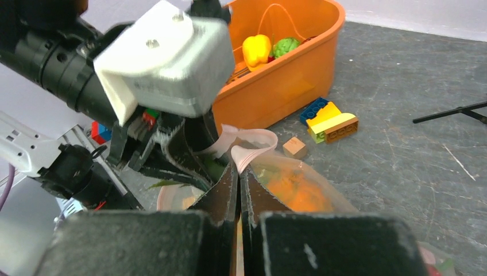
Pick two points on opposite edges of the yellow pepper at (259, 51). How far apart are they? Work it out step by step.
Physical span ≈ 6.4 cm
Opposite edges: (243, 55), (270, 49)
Span in pixels = √((270 - 243)² + (55 - 49)²) = 28 px
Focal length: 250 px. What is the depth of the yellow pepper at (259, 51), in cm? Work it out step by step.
Distance from the camera = focal length × physical span / span in pixels = 250 × 6.4 / 28 = 57.1 cm
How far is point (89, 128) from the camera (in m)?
0.738
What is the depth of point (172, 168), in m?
0.207
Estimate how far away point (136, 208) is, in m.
0.487
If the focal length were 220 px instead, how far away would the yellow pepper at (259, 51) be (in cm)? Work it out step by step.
Distance from the camera = focal length × physical span / span in pixels = 220 × 6.4 / 28 = 50.3 cm
